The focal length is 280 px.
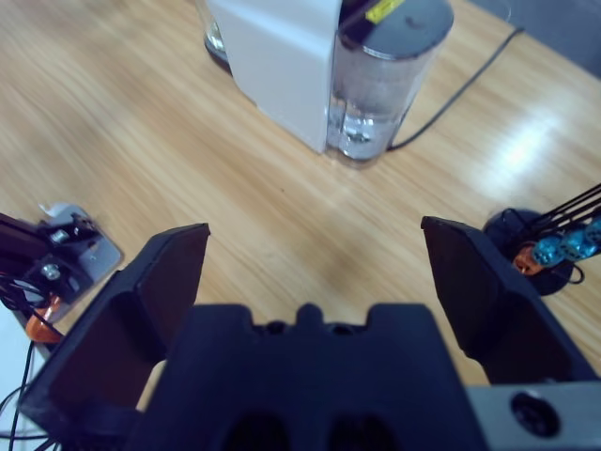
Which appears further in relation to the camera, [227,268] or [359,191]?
[359,191]

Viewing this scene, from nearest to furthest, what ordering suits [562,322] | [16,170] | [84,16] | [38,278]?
1. [38,278]
2. [562,322]
3. [16,170]
4. [84,16]

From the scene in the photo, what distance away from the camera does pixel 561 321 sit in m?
0.32

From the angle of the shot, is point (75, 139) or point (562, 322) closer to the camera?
point (562, 322)

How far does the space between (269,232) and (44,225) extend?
10.53 inches

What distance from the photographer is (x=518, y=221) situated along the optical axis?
34.1cm

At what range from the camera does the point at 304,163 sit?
0.38 meters

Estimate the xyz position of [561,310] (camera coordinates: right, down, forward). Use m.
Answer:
(0.297, 0.084, 0.322)

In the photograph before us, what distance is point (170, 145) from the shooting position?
1.290 feet

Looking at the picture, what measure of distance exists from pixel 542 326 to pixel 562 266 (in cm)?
36.2

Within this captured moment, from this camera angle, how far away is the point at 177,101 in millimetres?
418

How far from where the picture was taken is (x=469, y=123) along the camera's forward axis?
1.331 ft

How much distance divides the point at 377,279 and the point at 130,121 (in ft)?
1.36

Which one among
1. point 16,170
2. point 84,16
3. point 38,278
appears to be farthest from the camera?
point 84,16

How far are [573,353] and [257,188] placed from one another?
1.152ft

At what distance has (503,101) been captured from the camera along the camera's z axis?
418 mm

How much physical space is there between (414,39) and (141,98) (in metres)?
0.39

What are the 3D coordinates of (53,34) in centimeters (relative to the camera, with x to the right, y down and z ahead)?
(-45.2, -36.3, 46.7)

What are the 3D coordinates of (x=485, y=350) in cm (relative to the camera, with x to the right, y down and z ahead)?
(5.3, 3.3, 8.2)

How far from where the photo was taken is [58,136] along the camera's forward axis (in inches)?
15.69

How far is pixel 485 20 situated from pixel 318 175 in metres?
0.43

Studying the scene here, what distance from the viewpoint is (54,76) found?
1.428ft

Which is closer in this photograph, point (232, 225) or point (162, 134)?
point (232, 225)
